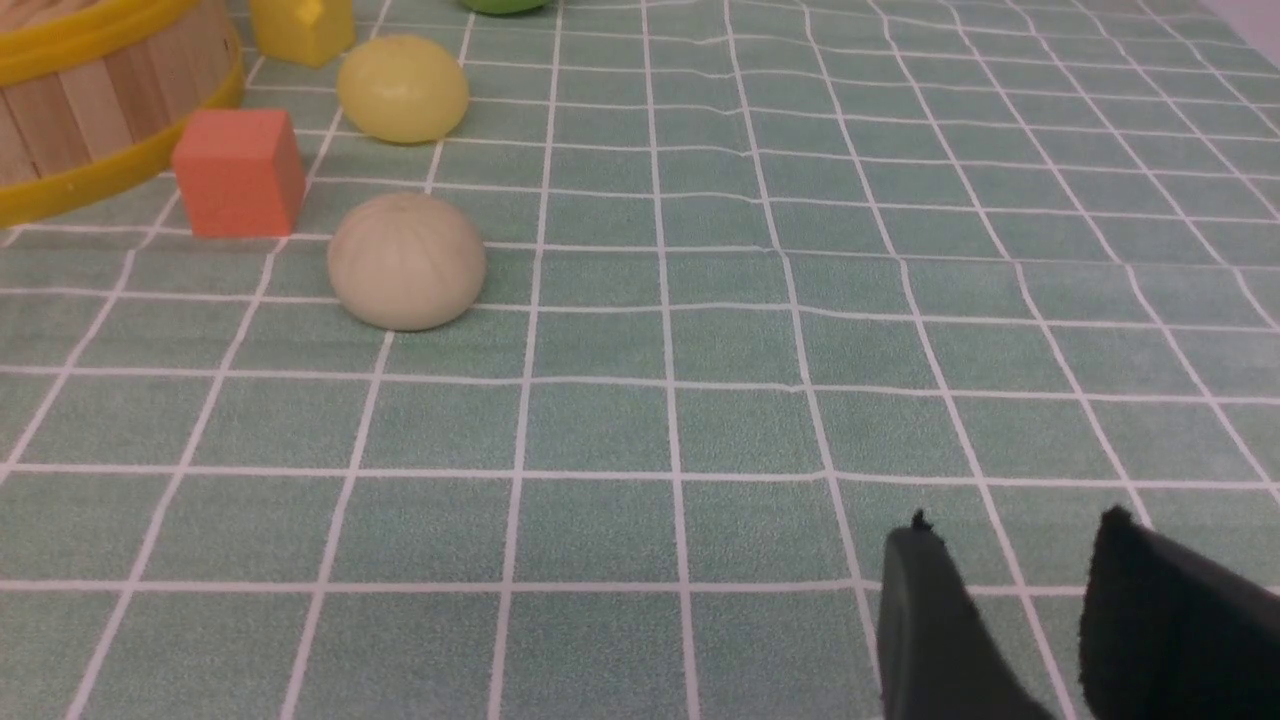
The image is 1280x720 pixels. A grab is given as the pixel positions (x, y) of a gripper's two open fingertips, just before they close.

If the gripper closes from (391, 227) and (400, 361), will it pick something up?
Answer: Yes

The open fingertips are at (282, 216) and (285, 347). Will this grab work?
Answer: No

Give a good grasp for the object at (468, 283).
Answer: [[322, 311], [497, 262]]

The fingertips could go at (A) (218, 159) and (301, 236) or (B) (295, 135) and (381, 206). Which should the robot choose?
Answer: A

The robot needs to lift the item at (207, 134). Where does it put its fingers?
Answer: [[175, 196], [326, 197]]

